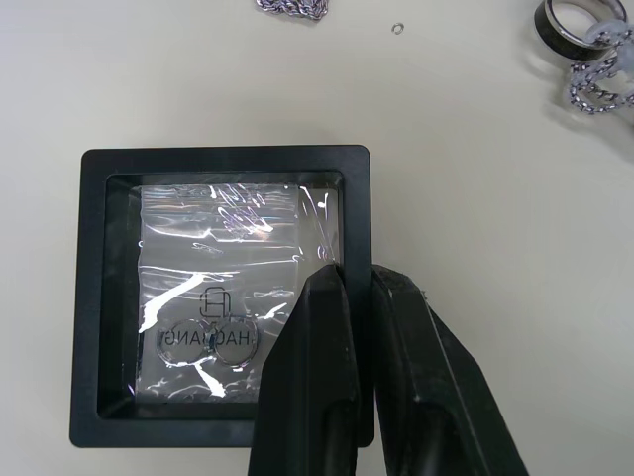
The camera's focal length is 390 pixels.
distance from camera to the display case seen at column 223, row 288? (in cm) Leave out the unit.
9.6
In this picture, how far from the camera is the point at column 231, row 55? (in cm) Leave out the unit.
12.0
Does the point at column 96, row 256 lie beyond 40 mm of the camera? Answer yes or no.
Yes
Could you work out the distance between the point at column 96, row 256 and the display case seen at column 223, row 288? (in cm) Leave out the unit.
3.0
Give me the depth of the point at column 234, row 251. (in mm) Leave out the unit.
97
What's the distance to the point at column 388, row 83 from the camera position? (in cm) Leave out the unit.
11.2
